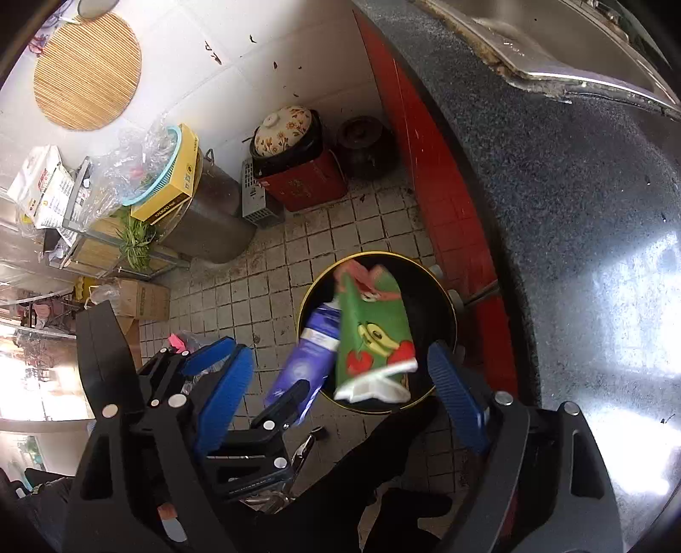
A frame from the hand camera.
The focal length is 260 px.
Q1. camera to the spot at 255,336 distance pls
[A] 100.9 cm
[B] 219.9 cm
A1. A

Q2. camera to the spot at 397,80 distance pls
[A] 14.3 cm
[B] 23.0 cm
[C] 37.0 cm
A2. C

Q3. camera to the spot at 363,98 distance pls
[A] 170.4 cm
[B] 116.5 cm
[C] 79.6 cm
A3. C

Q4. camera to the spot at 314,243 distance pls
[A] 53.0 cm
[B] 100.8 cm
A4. B

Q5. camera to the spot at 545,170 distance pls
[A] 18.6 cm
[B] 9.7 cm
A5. B

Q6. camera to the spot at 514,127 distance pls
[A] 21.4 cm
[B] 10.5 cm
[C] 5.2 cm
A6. B

